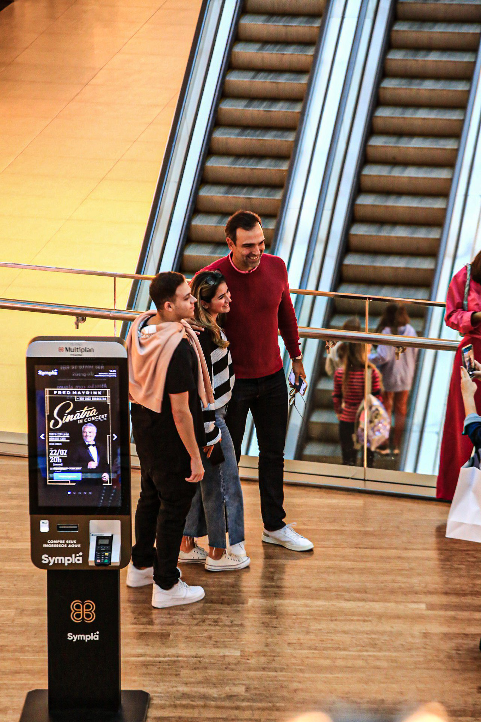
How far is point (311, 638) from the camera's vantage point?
734cm

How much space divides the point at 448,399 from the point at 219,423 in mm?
2131

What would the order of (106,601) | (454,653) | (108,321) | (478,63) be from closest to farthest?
(106,601) → (454,653) → (108,321) → (478,63)

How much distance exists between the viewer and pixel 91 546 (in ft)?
19.2

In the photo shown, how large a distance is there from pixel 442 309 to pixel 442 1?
1120 cm

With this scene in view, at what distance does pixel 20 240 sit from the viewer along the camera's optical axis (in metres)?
20.8

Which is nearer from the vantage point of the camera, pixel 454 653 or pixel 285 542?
pixel 454 653

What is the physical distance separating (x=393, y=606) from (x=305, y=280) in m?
9.58

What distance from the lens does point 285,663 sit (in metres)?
6.96

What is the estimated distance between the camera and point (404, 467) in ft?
35.1

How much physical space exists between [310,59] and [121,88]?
6.52 metres

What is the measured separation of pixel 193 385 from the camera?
7039 mm

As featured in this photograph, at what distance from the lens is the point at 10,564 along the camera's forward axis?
8.53 m

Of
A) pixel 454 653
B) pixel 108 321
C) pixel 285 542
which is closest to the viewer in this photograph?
pixel 454 653

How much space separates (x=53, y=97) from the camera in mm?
26172

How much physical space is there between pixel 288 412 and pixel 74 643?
555 centimetres

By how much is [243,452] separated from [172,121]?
32.3ft

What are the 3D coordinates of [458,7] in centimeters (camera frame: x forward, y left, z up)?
(2061, -266, 430)

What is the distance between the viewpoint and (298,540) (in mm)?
8969

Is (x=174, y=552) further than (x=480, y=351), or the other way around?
(x=480, y=351)

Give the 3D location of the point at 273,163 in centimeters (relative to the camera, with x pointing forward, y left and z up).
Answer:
(1973, -39, 230)

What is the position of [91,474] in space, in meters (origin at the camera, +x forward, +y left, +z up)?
(5.84, 0.51, -0.39)
